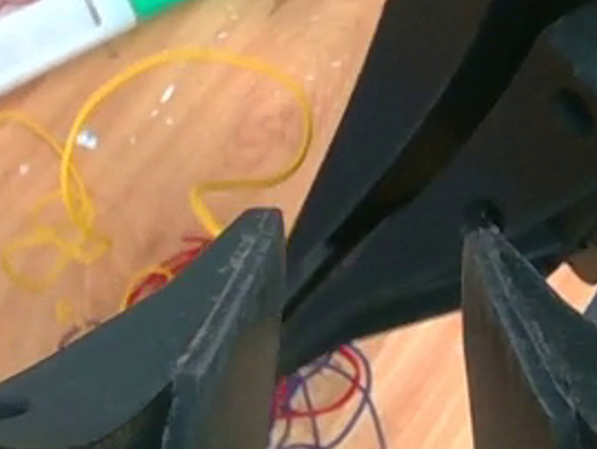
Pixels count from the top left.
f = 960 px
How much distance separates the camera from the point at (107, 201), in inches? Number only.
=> 16.9
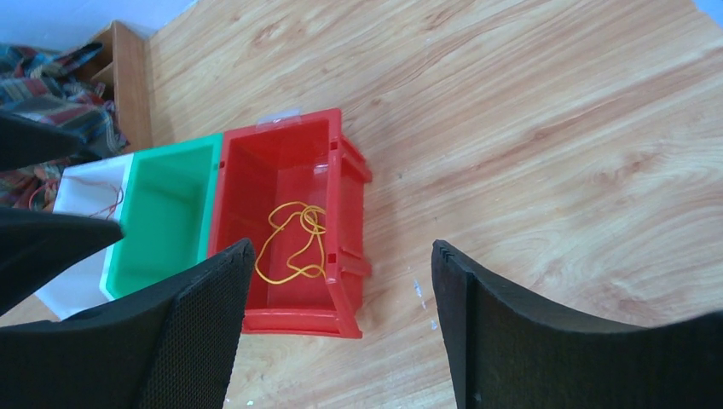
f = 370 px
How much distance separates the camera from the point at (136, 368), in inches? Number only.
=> 2.7
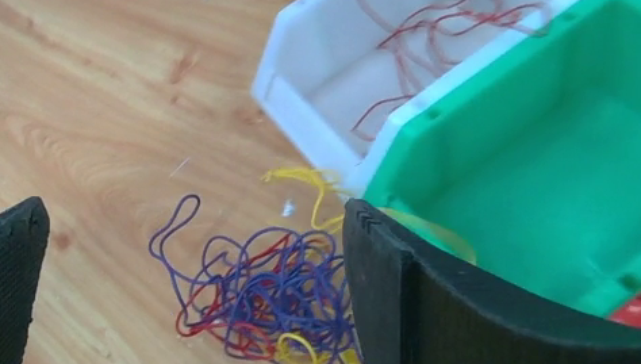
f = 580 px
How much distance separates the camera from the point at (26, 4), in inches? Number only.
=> 22.5
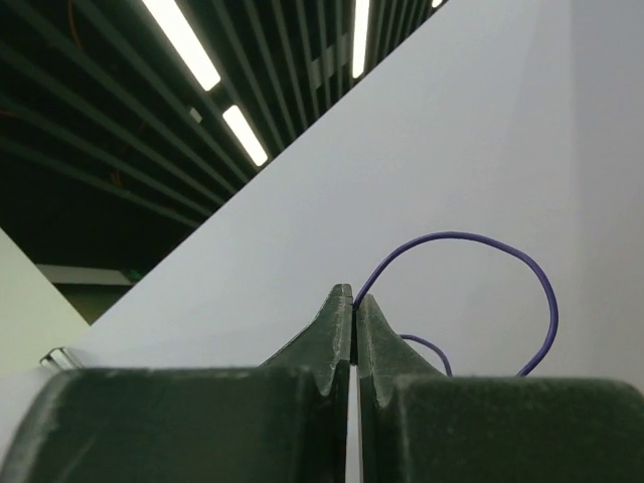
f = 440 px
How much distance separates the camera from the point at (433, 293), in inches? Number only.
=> 28.2
